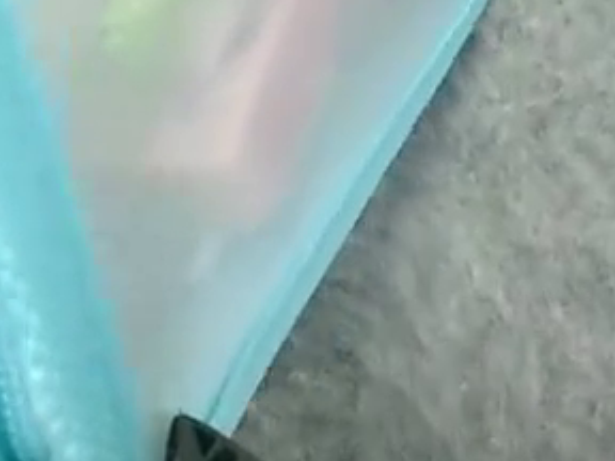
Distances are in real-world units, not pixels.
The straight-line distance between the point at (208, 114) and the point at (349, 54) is 39 millimeters.
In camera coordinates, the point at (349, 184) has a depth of 229 millimeters.
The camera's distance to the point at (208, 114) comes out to 193 millimeters.
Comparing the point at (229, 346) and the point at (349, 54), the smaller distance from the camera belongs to the point at (229, 346).
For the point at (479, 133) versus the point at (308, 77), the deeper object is the point at (479, 133).
